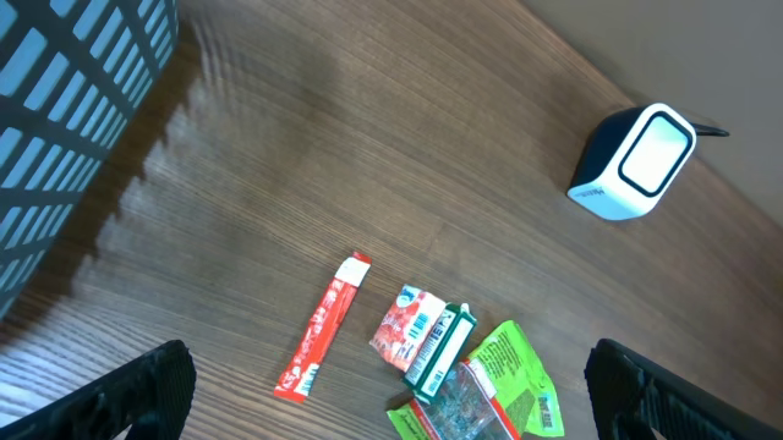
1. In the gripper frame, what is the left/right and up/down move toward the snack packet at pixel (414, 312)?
right 2 centimeters, down 17 centimeters
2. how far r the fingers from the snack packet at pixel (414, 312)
28 centimeters
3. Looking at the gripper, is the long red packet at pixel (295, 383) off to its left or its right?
left
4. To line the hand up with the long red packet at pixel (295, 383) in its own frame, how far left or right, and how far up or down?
left 9 centimeters, down 23 centimeters
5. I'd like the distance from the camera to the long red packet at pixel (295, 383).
37 centimeters
